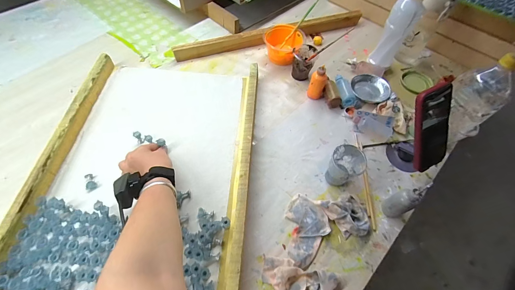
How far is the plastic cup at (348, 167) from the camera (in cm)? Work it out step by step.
Edge pixels: (328, 165), (367, 165)
Real size across the line of sight ≈ 7.8 cm
Apparent size = 367 - 328 = 39 px
Focal length ≈ 250 px
Distance = focal length · real size / apparent size = 250 · 7.8 / 39 = 50.0 cm
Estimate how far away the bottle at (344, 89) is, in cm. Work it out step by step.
Edge pixels: (340, 75), (350, 107)
Real size across the line of sight ≈ 8.6 cm
Apparent size = √((350 - 340)² + (107 - 75)²) = 34 px
Distance = focal length · real size / apparent size = 250 · 8.6 / 34 = 63.2 cm
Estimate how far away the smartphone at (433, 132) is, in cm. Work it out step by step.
Edge pixels: (434, 85), (427, 169)
Real size across the line of sight ≈ 16.2 cm
Apparent size = √((434 - 427)² + (169 - 85)²) = 84 px
Distance = focal length · real size / apparent size = 250 · 16.2 / 84 = 48.2 cm
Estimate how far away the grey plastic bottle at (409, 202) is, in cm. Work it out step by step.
Edge pixels: (382, 212), (432, 183)
Real size across the line of sight ≈ 10.3 cm
Apparent size = √((432 - 382)² + (212 - 183)²) = 58 px
Distance = focal length · real size / apparent size = 250 · 10.3 / 58 = 44.4 cm
